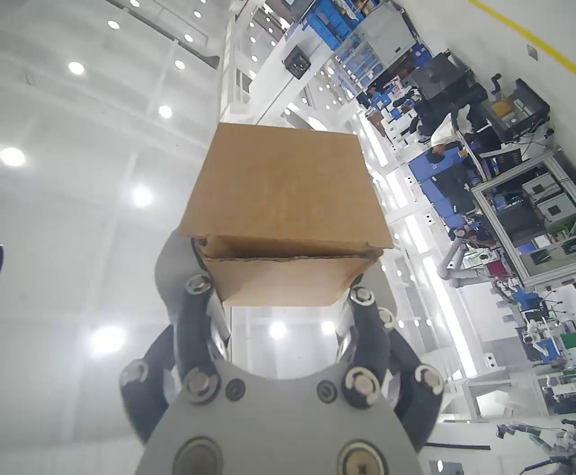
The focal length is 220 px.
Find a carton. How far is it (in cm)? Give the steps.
Position in the image: (278, 211)
Edges: (184, 211), (387, 225)
Span in pixels = √((387 − 184)² + (225 − 211)²) = 203 px
Real span ≈ 8.0 cm
Depth = focal length × real span ÷ span in pixels = 220 × 8.0 ÷ 203 = 8.7 cm
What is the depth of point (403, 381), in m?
0.07
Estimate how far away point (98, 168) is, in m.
4.06
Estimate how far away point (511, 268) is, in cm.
215.7
